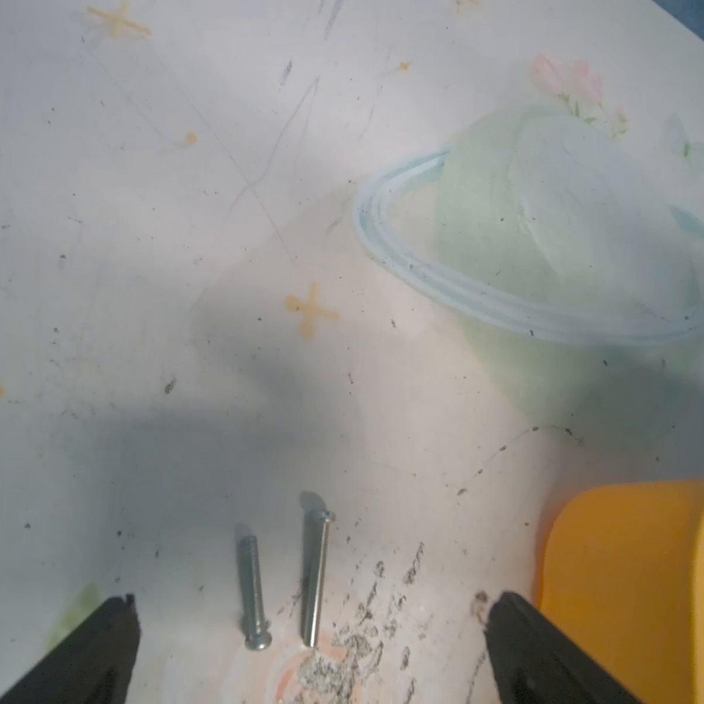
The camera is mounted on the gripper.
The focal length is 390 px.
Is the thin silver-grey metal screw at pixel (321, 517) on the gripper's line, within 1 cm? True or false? False
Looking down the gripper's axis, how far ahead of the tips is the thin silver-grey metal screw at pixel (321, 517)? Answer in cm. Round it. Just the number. 5
